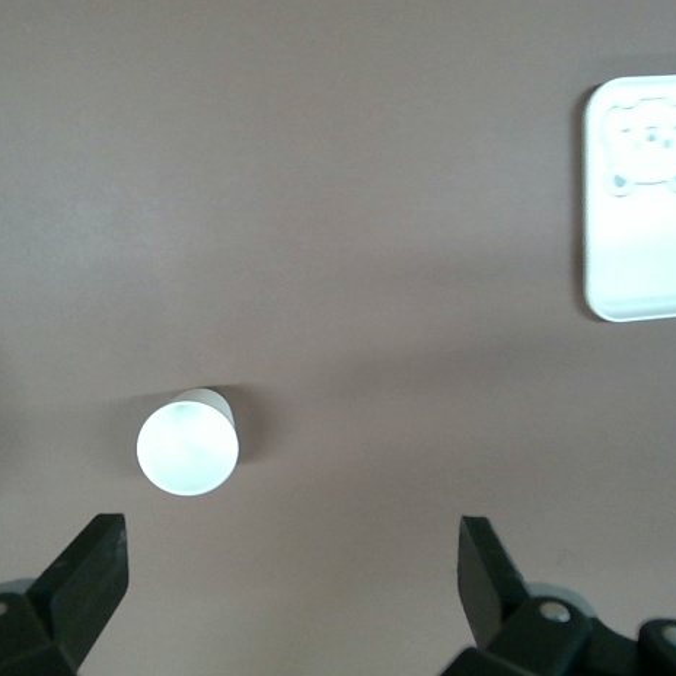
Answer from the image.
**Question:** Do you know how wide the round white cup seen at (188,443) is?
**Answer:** 8.0 cm

